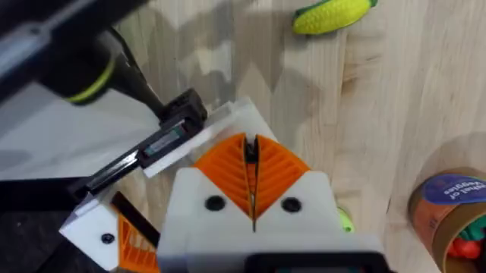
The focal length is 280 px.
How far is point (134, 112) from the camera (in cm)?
16.4
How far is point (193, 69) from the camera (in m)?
0.349
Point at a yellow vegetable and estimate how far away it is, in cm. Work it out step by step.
Location: (333, 15)
Edges: (292, 17), (362, 17)
Apparent span = 362 - 292 = 70 px
True span: about 7.5 cm
Distance from the camera = focal length * true span / apparent span = 280 * 7.5 / 70 = 30.0 cm
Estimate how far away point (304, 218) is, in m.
0.130
